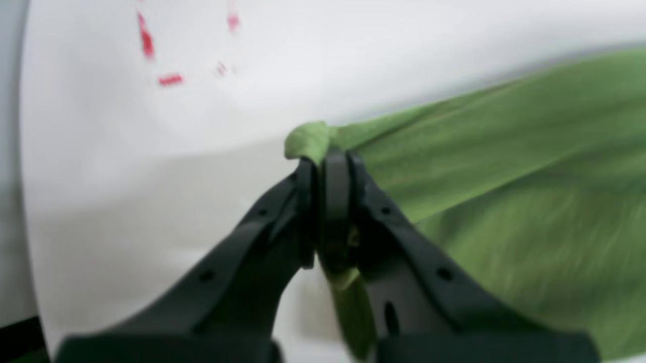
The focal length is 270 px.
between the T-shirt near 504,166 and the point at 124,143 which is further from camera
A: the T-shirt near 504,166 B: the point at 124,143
B
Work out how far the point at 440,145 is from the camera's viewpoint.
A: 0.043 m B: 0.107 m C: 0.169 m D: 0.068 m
C
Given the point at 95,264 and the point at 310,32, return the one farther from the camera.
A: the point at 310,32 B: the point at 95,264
B
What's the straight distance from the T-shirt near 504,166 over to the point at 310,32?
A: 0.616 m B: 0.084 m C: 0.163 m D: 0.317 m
C
